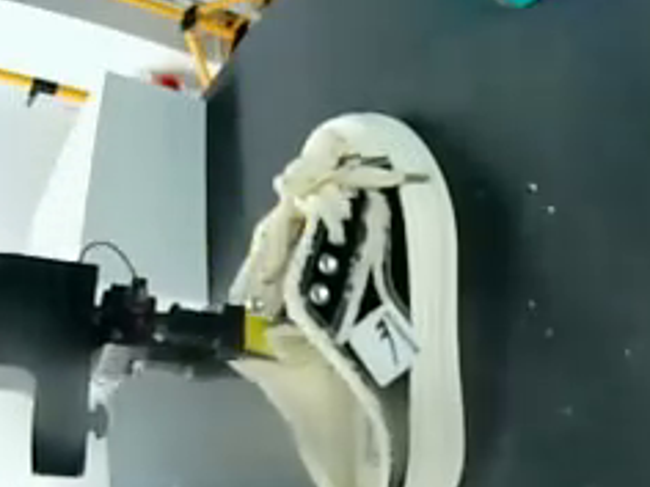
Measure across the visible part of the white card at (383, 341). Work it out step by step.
Actual span: about 3.5 cm
Edges: (366, 318), (406, 370)
Apparent span = sqrt((406 - 366)^2 + (370 - 318)^2) = 66 px
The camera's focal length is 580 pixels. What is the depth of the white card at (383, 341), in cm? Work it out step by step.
Depth = focal length * actual span / apparent span = 580 * 3.5 / 66 = 30.8 cm
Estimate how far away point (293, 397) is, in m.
0.341
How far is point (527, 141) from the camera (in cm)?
30.4
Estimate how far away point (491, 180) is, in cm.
32.1
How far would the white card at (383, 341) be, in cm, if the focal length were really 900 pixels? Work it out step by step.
Depth = focal length * actual span / apparent span = 900 * 3.5 / 66 = 47.7 cm
